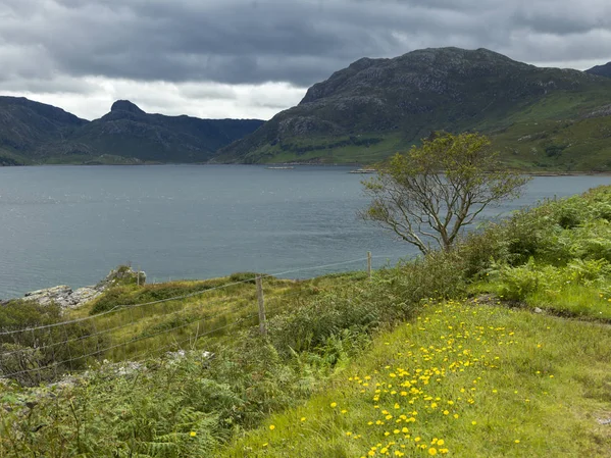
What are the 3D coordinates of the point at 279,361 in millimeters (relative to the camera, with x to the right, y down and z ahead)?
(-621, 3232, 10639)

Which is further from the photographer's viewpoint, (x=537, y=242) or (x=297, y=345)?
(x=537, y=242)

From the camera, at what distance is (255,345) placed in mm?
12248

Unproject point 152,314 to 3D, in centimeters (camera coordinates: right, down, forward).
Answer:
(-1126, 631, 3214)

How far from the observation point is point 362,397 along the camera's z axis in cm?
733

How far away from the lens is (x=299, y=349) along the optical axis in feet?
39.6

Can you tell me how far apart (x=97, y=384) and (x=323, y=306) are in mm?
6381

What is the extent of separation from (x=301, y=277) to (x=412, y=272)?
38.2m

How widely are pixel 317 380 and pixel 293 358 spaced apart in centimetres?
232

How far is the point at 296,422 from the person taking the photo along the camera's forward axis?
22.5 ft

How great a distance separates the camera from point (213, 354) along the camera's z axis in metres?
12.5

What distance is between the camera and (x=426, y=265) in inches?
593

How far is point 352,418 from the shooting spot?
6.64 meters

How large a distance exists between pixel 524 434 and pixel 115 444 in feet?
18.5

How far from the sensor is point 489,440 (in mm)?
5936

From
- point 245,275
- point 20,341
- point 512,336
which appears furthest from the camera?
point 245,275

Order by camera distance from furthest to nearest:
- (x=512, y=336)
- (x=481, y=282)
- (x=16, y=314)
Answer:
1. (x=16, y=314)
2. (x=481, y=282)
3. (x=512, y=336)

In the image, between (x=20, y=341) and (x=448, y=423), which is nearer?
(x=448, y=423)

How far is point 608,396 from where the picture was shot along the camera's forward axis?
7.09m

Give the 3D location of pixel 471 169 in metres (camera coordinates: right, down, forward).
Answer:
(11.20, -3.98, 29.44)

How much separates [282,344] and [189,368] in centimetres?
376

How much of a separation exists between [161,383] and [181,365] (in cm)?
73

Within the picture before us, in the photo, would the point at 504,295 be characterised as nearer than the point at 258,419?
No
